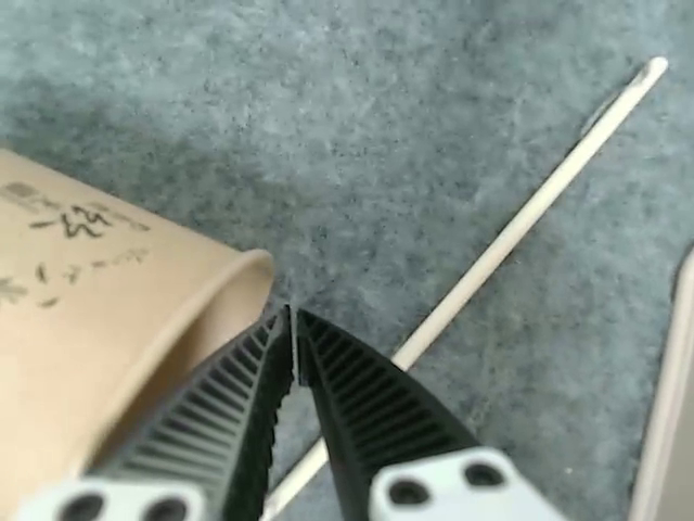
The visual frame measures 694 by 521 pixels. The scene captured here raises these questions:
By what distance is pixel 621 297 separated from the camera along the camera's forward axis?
0.162 metres

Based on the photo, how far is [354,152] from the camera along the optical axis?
149mm

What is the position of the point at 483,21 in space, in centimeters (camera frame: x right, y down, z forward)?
(4.2, -7.4, 15.1)

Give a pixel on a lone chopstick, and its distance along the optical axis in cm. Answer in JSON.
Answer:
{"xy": [521, 217], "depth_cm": 15.5}

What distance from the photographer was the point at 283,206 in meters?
0.149

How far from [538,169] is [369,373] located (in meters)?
0.097

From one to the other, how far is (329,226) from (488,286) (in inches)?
2.16

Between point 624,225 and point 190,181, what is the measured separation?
138 millimetres

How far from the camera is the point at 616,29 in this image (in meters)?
0.155

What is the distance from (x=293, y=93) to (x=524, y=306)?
0.099 meters

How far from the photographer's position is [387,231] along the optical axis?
152 mm

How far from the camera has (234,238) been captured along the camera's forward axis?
0.149m

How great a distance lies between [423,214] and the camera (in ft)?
0.501

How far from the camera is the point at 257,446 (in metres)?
0.090

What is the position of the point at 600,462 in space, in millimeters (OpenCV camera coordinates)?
(85, 67, 165)
